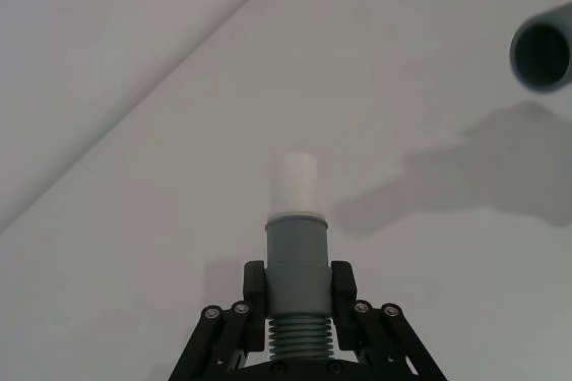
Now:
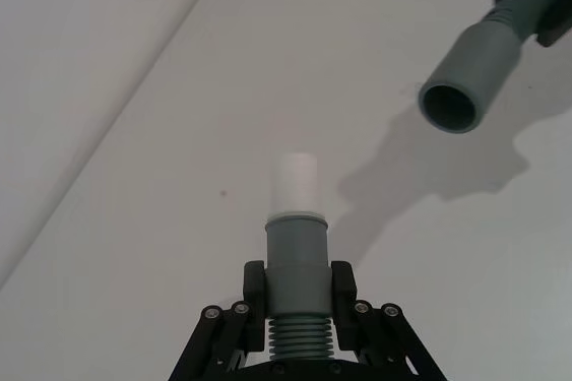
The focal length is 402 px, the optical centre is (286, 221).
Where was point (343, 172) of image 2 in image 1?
[425, 174]
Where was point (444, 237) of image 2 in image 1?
[528, 279]
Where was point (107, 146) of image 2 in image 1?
[173, 83]
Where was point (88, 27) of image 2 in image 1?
out of view
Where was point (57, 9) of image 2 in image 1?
out of view
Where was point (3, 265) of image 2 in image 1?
[43, 182]
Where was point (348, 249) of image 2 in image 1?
[411, 262]
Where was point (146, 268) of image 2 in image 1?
[185, 223]
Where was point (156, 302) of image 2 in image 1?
[188, 261]
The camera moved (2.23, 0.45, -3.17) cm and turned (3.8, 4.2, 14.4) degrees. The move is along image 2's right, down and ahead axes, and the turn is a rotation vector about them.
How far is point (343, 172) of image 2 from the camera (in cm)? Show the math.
Match in image 1: (425, 174)
Lens distortion: small
With the camera's turn undone = (425, 174) rotated by (-3.8, -4.2, -14.4) degrees = (380, 173)
Parallax in x = 380 - 343 = 37 px
Pixels from centre = 380 - 286 = 94 px
Depth = (focal length × move right - pixels from centre × move ahead) / parallax = (402 × 2.23 - 94 × (-3.17)) / 37 = (896.46 - (-297.98)) / 37 = 1194.44 / 37 = 32.3 cm
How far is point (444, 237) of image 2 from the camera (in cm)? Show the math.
Match in image 1: (528, 279)
Lens distortion: small
With the camera's turn undone = (528, 279) rotated by (-3.8, -4.2, -14.4) degrees = (501, 247)
Parallax in x = 501 - 444 = 57 px
Pixels from centre = 501 - 286 = 215 px
Depth = (focal length × move right - pixels from centre × move ahead) / parallax = (402 × 2.23 - 215 × (-3.17)) / 57 = (896.46 - (-681.55)) / 57 = 1578.01 / 57 = 27.7 cm
